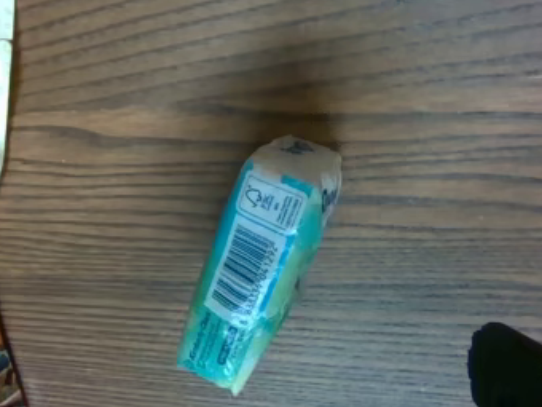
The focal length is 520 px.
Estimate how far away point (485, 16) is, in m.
0.169
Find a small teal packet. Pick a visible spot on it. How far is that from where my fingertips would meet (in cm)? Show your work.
Where the fingertips would meet: pixel (222, 347), depth ≈ 9.5 cm
Small teal packet: pixel (286, 190), depth ≈ 14.1 cm
Ahead = object depth - fingertip depth = 14.1 - 9.5 = 4.6 cm
Right of the fingertips ≈ 1.7 cm
Down from the fingertips ≈ -2.6 cm
Distance = √(ahead² + right² + down²) = √(4.6² + 1.7² + (-2.6)²) = 5.6 cm
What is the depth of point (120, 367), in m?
0.231
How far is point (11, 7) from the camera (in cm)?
20.6
